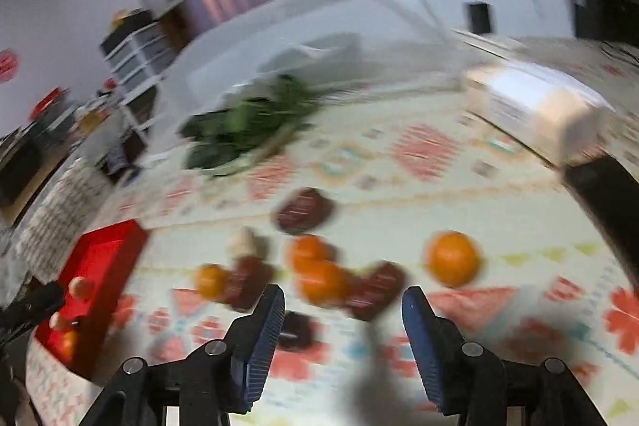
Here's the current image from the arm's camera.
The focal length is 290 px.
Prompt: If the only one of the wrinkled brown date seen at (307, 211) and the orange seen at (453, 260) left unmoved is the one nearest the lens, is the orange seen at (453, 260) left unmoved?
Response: Yes.

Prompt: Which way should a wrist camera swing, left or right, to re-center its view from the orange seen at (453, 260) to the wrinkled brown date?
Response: Left.

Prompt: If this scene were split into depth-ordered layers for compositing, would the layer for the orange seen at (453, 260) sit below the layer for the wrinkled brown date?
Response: No.

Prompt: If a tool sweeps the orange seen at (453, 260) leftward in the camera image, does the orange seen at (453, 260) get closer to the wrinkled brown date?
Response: Yes.

